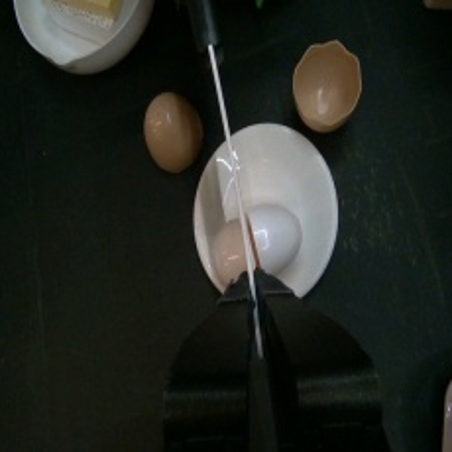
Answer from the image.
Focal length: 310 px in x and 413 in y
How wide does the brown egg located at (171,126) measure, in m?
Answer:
Something like 0.041 metres.
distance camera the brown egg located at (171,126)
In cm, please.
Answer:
Around 21.9 centimetres.
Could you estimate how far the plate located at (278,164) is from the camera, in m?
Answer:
The camera is 0.222 metres from the plate located at (278,164).
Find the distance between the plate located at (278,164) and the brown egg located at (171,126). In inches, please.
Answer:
Somewhere around 3.1 inches.
